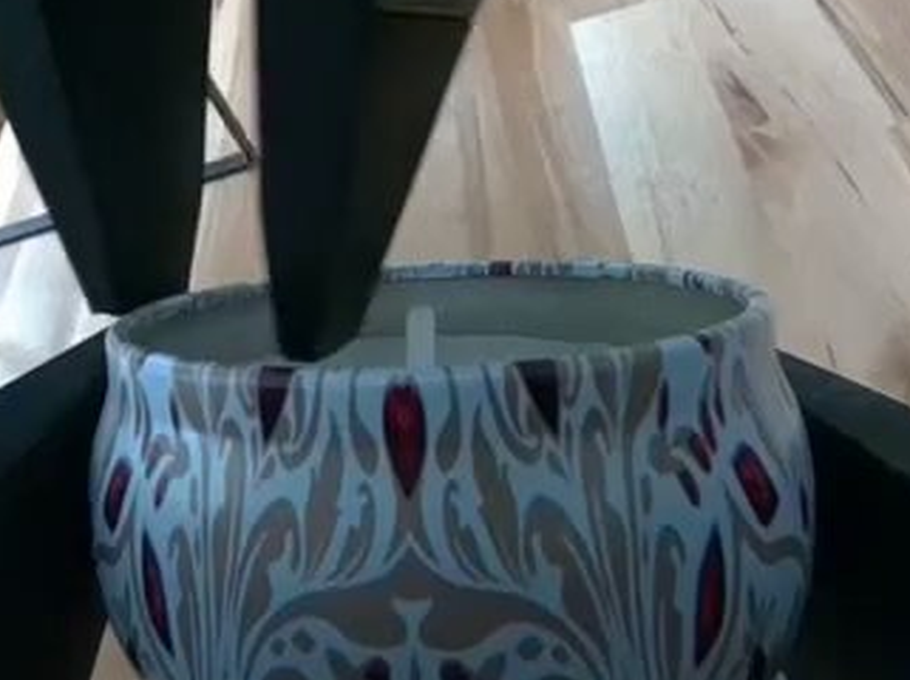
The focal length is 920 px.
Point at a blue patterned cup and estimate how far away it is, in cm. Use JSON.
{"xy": [480, 539], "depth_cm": 5.9}
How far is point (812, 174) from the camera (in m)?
0.301
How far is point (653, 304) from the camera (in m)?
0.099
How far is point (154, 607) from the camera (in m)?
0.069
